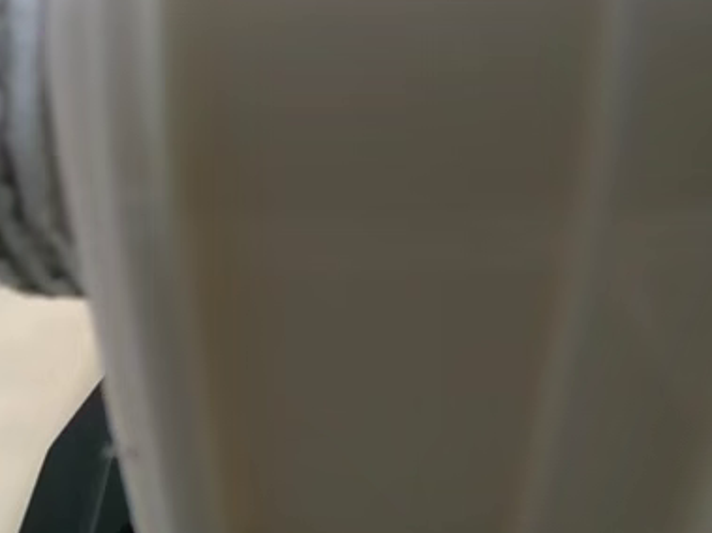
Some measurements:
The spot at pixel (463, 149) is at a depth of 5 cm.
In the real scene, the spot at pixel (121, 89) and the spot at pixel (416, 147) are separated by 2 cm, point to point.
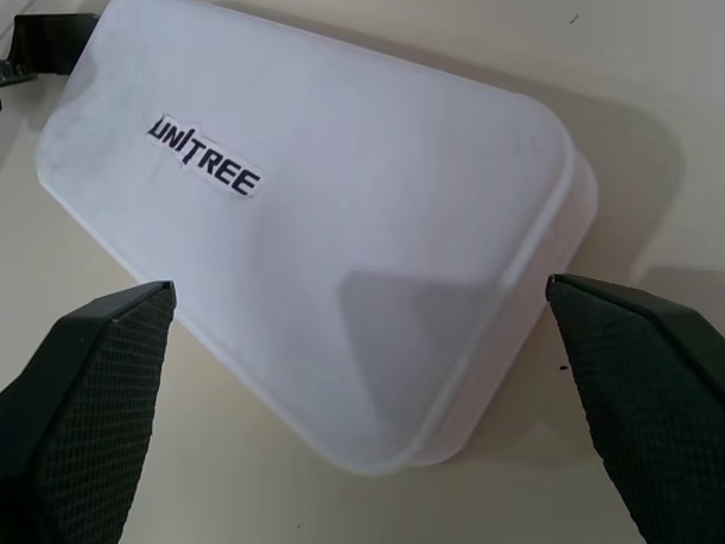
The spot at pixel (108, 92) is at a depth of 19 cm.
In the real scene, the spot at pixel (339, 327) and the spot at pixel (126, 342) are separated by 5 cm, point to point.
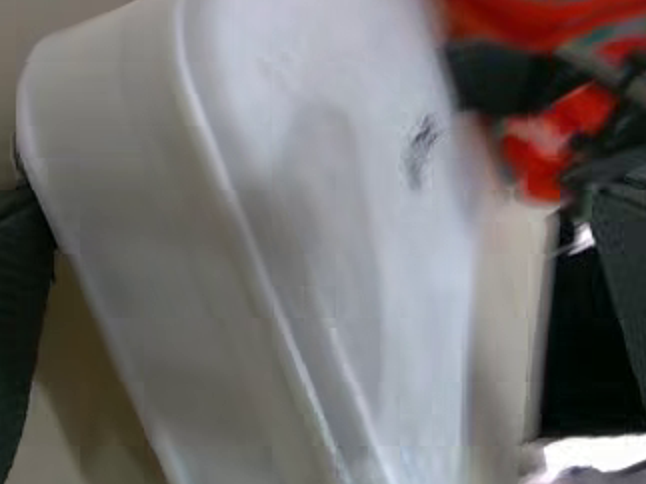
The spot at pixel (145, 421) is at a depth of 9 cm.
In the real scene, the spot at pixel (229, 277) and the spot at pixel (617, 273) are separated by 5 cm, point to point.
